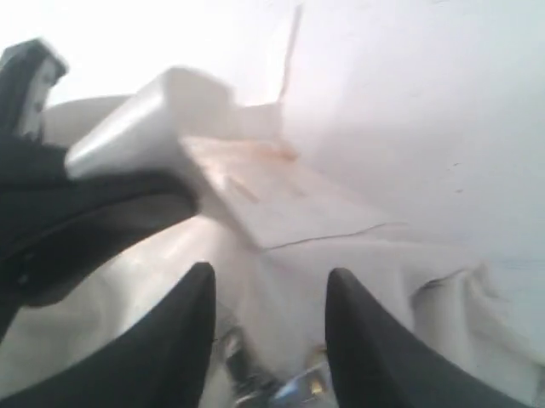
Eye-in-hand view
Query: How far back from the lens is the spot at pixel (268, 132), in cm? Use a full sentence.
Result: The spot at pixel (268, 132) appears at a camera distance of 43.3 centimetres.
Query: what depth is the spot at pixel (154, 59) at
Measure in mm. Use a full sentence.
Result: The spot at pixel (154, 59) sits 566 millimetres from the camera.
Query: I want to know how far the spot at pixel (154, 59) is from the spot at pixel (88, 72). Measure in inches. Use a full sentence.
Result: The vector from the spot at pixel (154, 59) to the spot at pixel (88, 72) has a length of 5.3 inches.
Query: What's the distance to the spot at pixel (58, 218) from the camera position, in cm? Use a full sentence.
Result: From where the picture was taken, the spot at pixel (58, 218) is about 13.4 centimetres away.
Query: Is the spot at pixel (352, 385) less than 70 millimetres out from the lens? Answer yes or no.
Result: no
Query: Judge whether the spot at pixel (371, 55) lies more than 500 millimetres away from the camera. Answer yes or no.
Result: no
